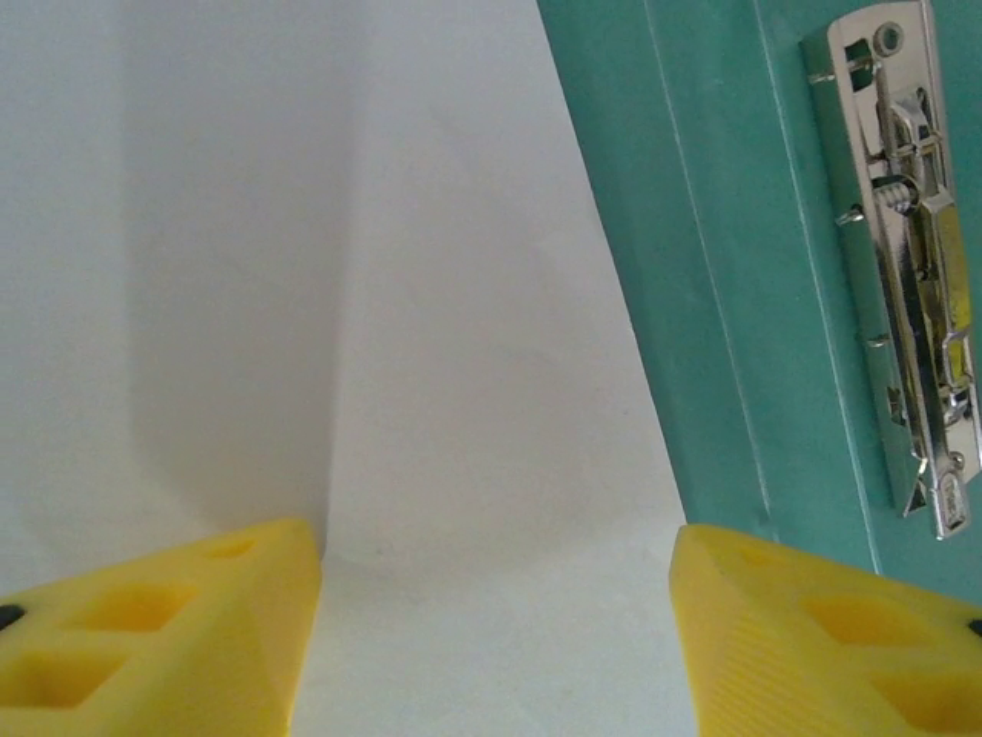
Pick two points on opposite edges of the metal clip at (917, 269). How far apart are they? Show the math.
Physical span ≈ 2.1 cm
Opposite edges: (851, 279), (965, 263)
Span in pixels = √((965 − 851)² + (279 − 263)²) = 115 px
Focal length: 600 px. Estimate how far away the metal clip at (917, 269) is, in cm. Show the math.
Depth = focal length × physical span / span in pixels = 600 × 2.1 / 115 = 11.0 cm
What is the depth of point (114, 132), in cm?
7.7
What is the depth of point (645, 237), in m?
0.101
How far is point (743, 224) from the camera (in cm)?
10.5
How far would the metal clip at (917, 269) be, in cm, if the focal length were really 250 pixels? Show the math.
Depth = focal length × physical span / span in pixels = 250 × 2.1 / 115 = 4.6 cm
